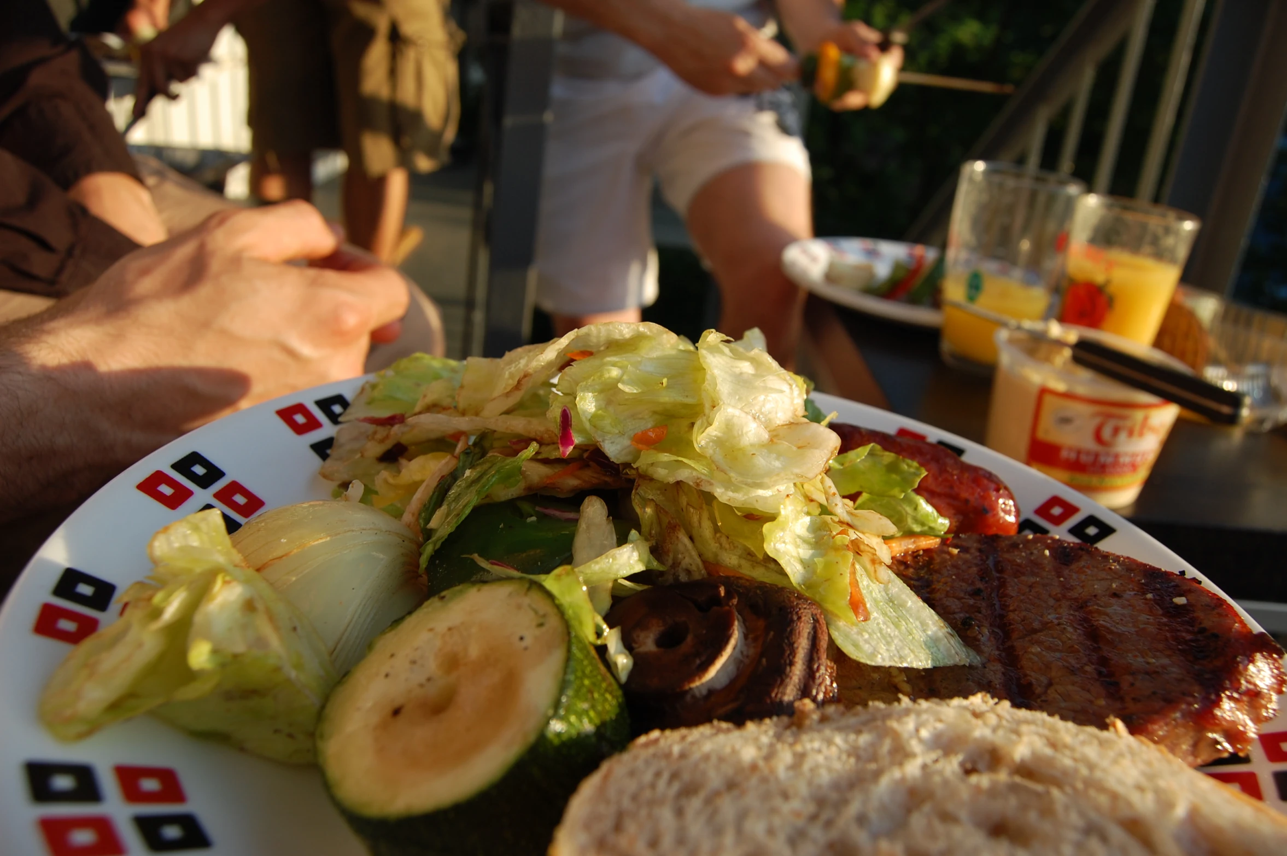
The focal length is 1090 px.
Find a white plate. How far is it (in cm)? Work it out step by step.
Pixel: (863, 250)
Opposite edges: (783, 250), (942, 310)
Size in the image = √((942 − 783)² + (310 − 250)²) = 170 px
Actual size ≈ 12.1 cm
Depth = focal length × actual size / size in the image = 1090 × 12.1 / 170 = 77.6 cm
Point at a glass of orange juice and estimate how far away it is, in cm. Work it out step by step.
Pixel: (1002, 254)
Opposite edges: (961, 367), (1031, 169)
Size in the image = √((1031 − 961)² + (367 − 169)²) = 210 px
Actual size ≈ 13.2 cm
Depth = focal length × actual size / size in the image = 1090 × 13.2 / 210 = 68.5 cm
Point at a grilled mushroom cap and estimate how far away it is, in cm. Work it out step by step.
Pixel: (722, 651)
Opposite edges: (632, 654), (825, 649)
Size in the image = √((825 − 632)² + (654 − 649)²) = 193 px
Actual size ≈ 5.5 cm
Depth = focal length × actual size / size in the image = 1090 × 5.5 / 193 = 31.1 cm
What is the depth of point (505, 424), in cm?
38.1
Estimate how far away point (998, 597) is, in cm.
35.8
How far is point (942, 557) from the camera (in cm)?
37.4
